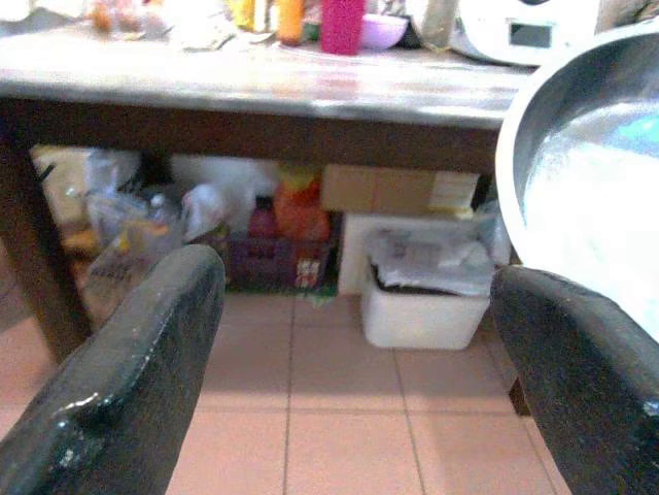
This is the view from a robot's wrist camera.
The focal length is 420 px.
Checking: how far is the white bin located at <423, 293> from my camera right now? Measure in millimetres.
It's 1003 mm away.
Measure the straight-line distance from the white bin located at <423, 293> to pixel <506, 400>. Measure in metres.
Roughly 0.335 m in a straight line.
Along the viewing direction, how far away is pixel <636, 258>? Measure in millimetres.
169 mm or so.
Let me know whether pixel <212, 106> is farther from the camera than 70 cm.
no
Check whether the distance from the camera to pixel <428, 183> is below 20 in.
no
